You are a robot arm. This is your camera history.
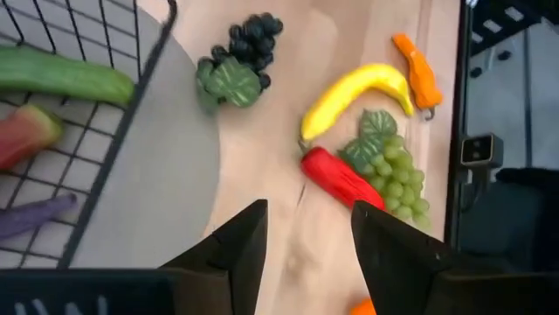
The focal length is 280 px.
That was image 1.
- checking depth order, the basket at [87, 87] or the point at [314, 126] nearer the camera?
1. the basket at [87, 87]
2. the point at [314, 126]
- 1.
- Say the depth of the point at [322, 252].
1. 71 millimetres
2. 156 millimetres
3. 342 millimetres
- 3.
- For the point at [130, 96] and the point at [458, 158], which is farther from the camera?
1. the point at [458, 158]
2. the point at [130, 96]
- 1.
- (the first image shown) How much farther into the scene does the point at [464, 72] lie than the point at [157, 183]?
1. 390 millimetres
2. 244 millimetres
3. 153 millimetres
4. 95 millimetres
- 2.
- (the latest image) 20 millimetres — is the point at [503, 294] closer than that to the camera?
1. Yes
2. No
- 2.
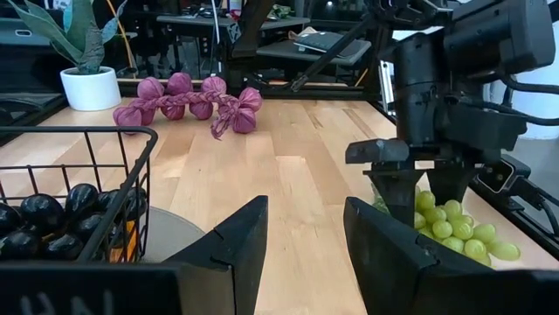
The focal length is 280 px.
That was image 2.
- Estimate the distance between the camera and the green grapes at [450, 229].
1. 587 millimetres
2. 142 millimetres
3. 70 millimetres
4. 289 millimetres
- 4.
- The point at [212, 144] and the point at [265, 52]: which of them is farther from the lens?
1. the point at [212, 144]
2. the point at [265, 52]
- 2.
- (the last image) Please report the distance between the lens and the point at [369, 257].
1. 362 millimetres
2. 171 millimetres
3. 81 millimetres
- 3.
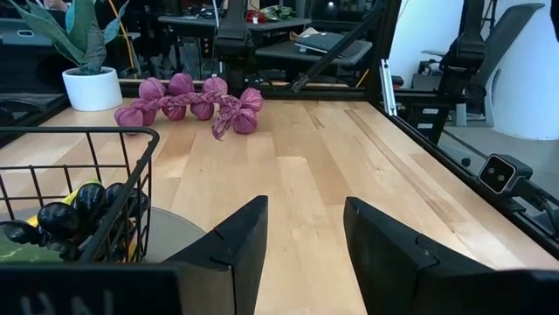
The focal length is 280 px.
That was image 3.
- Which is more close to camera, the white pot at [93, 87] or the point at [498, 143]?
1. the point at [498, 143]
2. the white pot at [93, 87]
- 2.
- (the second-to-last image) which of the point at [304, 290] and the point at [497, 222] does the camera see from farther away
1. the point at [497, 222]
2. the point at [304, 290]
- 1.
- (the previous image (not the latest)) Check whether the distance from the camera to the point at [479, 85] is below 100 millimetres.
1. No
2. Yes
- 1.
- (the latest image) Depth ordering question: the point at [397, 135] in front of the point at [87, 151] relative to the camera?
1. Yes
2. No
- 2.
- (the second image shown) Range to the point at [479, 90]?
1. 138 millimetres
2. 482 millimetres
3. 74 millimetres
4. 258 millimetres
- 4.
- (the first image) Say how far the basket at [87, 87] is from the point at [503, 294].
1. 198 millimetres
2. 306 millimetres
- 2.
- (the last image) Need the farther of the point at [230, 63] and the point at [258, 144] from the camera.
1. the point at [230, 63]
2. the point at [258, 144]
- 1.
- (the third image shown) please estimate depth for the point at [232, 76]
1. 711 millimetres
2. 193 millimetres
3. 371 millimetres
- 1.
